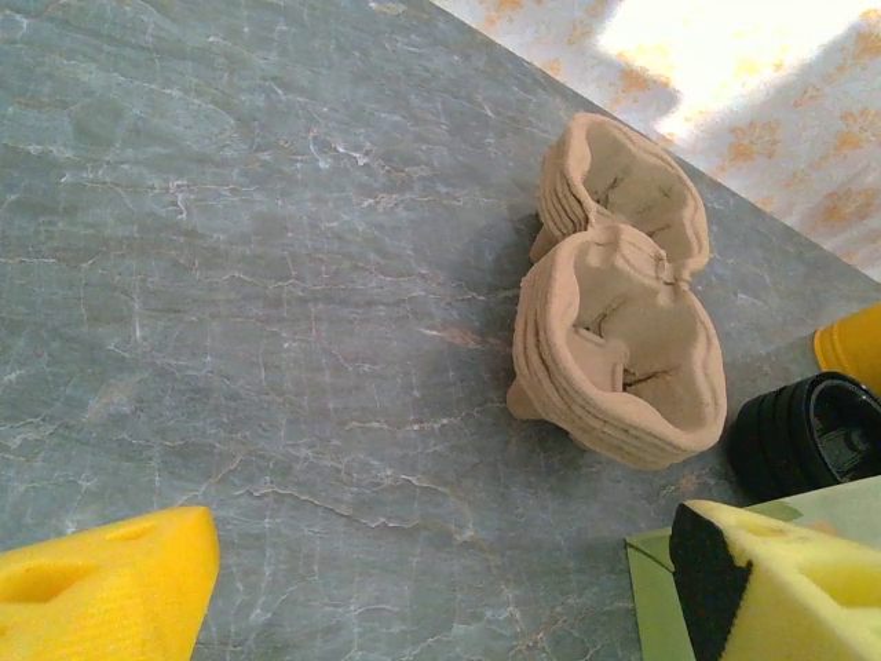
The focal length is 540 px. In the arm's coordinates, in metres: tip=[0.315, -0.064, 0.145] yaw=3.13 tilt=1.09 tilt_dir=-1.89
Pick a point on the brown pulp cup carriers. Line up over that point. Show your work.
Brown pulp cup carriers: pixel (618, 331)
Spot straight below the gripper: (262, 602)
Gap right in the image ~ 0.161 m
Gap up in the image ~ 0.138 m
Image right, in the arm's axes = (cos(yaw), sin(yaw)) = (cos(3.13), sin(3.13)) = (-1.000, 0.012)
Image up, in the arm's axes = (-sin(yaw), cos(yaw)) = (-0.012, -1.000)
Move = gap right * image right + gap up * image up = 0.161 * (-1.000, 0.012) + 0.138 * (-0.012, -1.000) = (-0.163, -0.136) m
New position = tip + move = (0.315, -0.064) + (-0.163, -0.136) = (0.152, -0.200) m
Length of the move = sqrt((-0.163)**2 + (-0.136)**2) = 0.212 m
Lined up to begin with (within 0.02 m)? 0.212 >= 0.02, so no
